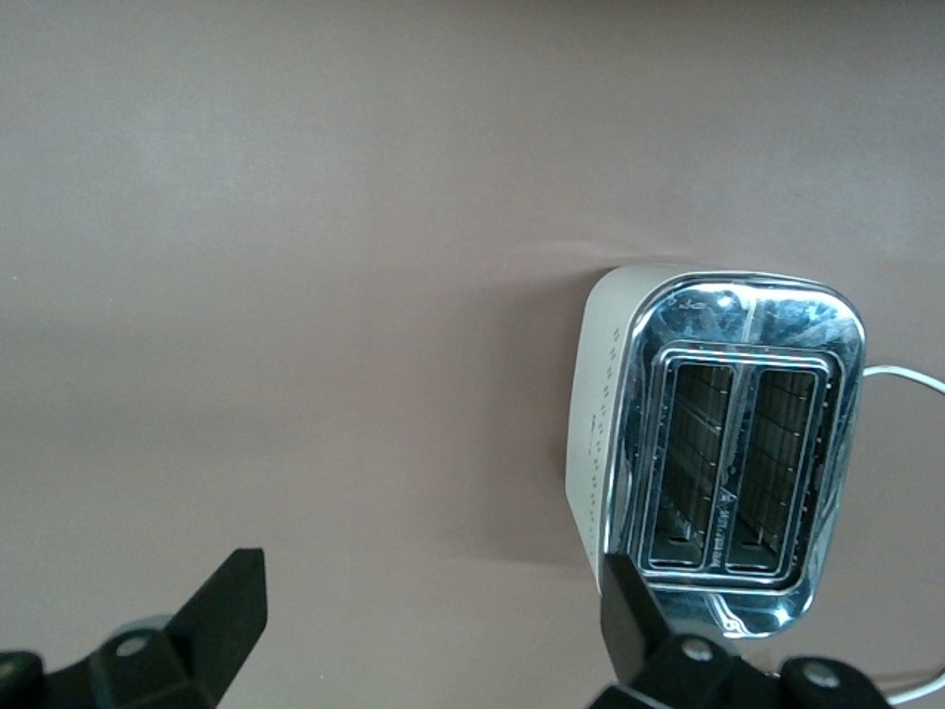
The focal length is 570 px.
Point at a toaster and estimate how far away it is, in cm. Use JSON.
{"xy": [716, 392], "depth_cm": 36.5}
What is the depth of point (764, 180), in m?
0.50
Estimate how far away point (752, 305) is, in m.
0.34
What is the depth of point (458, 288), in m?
0.52
